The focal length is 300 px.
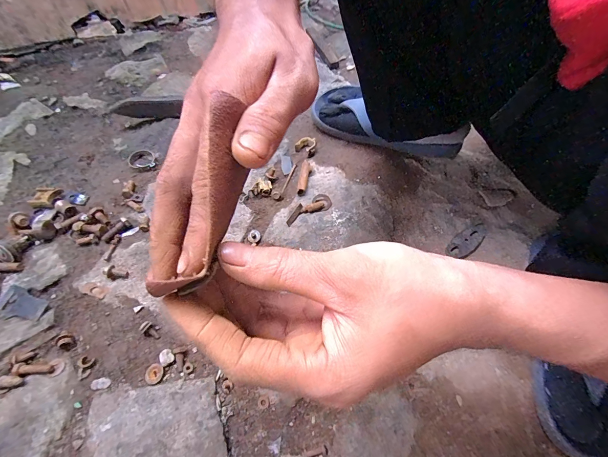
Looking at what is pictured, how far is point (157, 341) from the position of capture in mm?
335

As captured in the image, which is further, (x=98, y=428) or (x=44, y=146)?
(x=44, y=146)

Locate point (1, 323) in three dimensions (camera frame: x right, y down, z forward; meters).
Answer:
(-0.330, 0.103, 0.332)

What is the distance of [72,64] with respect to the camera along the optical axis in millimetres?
635

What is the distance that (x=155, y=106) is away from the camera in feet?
1.641

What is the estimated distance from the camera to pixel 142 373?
31.7 centimetres

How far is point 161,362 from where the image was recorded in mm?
318

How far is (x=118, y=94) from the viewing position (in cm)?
57.1

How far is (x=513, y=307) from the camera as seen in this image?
128 millimetres

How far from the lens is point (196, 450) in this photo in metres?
0.277

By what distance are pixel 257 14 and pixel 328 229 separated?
0.289 metres

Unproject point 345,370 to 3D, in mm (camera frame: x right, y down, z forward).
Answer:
(16, 55, 119)

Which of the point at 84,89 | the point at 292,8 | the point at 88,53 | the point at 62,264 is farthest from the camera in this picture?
the point at 88,53

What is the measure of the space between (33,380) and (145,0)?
866 millimetres

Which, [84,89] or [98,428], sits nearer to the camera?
[98,428]

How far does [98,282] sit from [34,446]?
0.161 m

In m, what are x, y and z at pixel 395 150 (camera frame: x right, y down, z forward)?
(0.154, -0.131, 0.513)

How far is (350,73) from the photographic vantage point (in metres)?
0.638

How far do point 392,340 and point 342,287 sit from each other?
0.093 ft

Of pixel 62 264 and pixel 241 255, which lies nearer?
pixel 241 255

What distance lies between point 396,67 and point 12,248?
0.512 m

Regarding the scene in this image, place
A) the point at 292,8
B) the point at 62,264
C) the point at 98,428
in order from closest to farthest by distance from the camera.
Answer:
the point at 292,8
the point at 98,428
the point at 62,264

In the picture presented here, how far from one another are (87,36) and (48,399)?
78.3 cm
